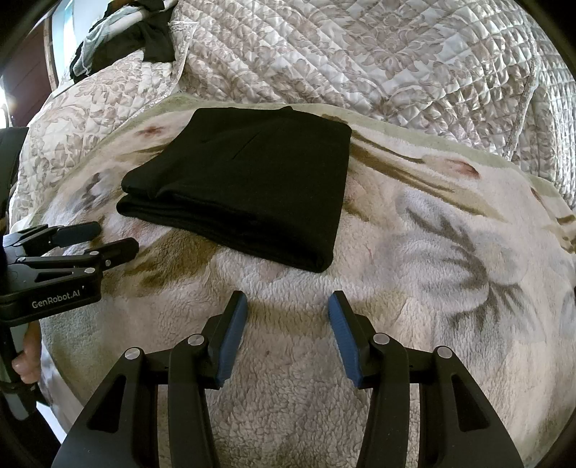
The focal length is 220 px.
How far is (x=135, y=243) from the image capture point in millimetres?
140

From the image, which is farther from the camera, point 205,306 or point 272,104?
point 272,104

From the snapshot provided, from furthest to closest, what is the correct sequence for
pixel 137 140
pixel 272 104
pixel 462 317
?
1. pixel 272 104
2. pixel 137 140
3. pixel 462 317

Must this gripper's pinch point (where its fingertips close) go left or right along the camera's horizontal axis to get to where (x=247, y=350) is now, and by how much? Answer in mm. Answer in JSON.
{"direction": "left", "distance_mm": 21}

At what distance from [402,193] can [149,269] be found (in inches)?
8.69

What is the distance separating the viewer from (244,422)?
0.077 metres

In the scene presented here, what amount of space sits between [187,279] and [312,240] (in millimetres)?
80

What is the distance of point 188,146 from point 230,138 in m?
0.047

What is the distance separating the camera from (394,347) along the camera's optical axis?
68mm

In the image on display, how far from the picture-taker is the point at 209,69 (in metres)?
0.367

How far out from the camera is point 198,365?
0.063 metres

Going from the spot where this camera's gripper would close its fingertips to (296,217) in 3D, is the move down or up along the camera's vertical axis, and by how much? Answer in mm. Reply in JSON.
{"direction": "up", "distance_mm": 50}

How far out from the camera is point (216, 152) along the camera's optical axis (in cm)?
17.6

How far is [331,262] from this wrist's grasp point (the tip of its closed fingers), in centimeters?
3.5

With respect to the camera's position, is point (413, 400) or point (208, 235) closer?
point (413, 400)

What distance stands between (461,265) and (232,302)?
0.162 metres

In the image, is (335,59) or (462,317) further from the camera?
(335,59)

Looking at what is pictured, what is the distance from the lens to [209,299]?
4.74 inches

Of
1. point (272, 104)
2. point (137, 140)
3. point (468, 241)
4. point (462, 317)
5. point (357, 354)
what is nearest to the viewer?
point (357, 354)

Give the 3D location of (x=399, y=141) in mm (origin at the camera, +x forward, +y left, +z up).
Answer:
(272, -166, 147)

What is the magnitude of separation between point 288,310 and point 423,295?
85mm

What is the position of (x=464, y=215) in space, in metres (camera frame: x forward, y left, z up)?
(0.167, -0.177, 0.026)

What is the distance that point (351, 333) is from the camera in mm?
80

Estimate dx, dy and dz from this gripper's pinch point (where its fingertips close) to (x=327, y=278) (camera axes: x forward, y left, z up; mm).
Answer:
(2, -23, 15)

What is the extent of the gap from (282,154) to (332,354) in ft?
0.483

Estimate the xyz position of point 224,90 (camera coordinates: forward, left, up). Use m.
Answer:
(0.401, 0.140, 0.339)

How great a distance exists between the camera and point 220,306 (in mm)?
118
